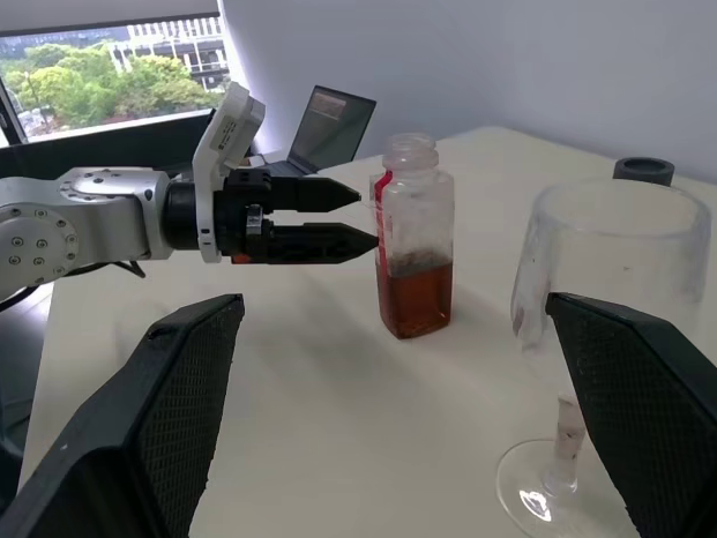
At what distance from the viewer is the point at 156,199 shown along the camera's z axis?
301 millimetres

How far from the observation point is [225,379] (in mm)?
91

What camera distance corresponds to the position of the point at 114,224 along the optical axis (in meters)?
0.295

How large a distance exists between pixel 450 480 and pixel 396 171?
0.672ft

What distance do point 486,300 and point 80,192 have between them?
33.7cm

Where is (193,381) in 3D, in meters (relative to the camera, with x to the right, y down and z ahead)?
(-0.027, 0.018, 0.073)

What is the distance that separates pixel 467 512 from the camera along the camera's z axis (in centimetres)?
25.3

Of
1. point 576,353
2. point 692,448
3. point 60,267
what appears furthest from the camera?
point 60,267

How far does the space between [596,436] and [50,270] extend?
0.309 meters

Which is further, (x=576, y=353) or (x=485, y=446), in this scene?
(x=485, y=446)

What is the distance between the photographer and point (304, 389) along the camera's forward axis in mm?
343

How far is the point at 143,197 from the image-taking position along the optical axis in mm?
299

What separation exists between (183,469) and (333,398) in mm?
273

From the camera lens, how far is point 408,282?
36.0cm

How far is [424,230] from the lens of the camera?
345mm

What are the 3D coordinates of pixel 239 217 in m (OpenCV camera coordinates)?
(-0.080, -0.035, 0.304)

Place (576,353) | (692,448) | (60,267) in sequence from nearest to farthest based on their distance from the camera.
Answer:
(692,448)
(576,353)
(60,267)

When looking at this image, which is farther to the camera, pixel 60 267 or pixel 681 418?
pixel 60 267

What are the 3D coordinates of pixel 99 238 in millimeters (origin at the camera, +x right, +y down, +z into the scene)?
(-170, -20, 294)

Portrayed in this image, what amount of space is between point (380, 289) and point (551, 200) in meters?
0.204

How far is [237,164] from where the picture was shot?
1.016ft

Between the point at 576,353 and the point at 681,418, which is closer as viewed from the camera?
the point at 681,418

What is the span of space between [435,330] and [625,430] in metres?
0.317
